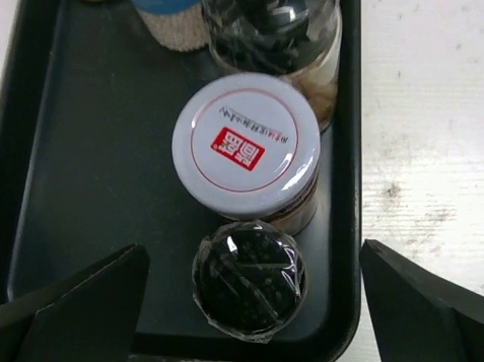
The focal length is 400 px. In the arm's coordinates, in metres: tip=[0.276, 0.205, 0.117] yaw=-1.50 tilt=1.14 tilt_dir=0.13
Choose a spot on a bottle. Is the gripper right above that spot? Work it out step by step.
Bottle: at (270, 4)
Going straight down, the gripper lands at: (253, 252)
Error right in the picture ≈ 0.011 m
Error up in the picture ≈ 0.092 m
Picture right, in the arm's axes = (cos(yaw), sin(yaw)) = (cos(-1.50), sin(-1.50)) = (0.071, -0.997)
Picture up, in the arm's axes = (-sin(yaw), cos(yaw)) = (0.997, 0.071)
Move = error right × picture right + error up × picture up = 0.011 × (0.071, -0.997) + 0.092 × (0.997, 0.071) = (0.093, -0.004) m
Goal = tip + move = (0.276, 0.205) + (0.093, -0.004) = (0.369, 0.201) m
Length of the move = √(0.093² + (-0.004)²) = 0.093 m
Lined up (within 0.02 m)? 0.093 ≥ 0.02, so no
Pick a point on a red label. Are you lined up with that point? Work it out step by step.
Red label: at (234, 146)
Going straight down, the gripper lands at: (253, 252)
Error right in the picture ≈ -0.007 m
Error up in the picture ≈ 0.043 m
Picture right, in the arm's axes = (cos(yaw), sin(yaw)) = (cos(-1.50), sin(-1.50)) = (0.071, -0.997)
Picture up, in the arm's axes = (-sin(yaw), cos(yaw)) = (0.997, 0.071)
Move = error right × picture right + error up × picture up = -0.007 × (0.071, -0.997) + 0.043 × (0.997, 0.071) = (0.042, 0.010) m
Goal = tip + move = (0.276, 0.205) + (0.042, 0.010) = (0.318, 0.215) m
Length of the move = √(0.042² + 0.010²) = 0.043 m
Lined up (within 0.02 m)? 0.043 ≥ 0.02, so no
